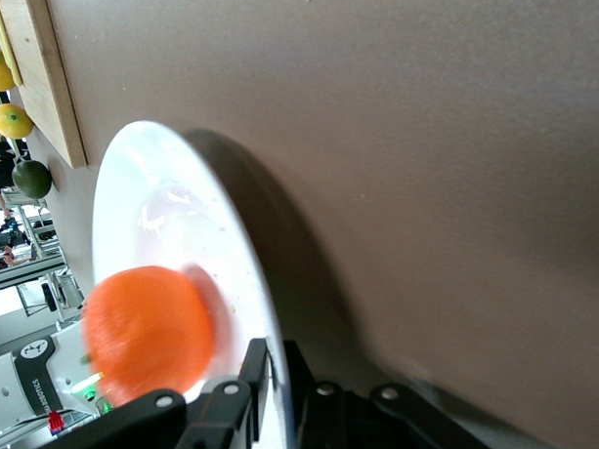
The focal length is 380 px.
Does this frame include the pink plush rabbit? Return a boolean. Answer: False
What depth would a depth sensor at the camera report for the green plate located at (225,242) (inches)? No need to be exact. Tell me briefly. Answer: This image doesn't seem to have a green plate in it.
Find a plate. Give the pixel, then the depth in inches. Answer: (165,204), 9 inches
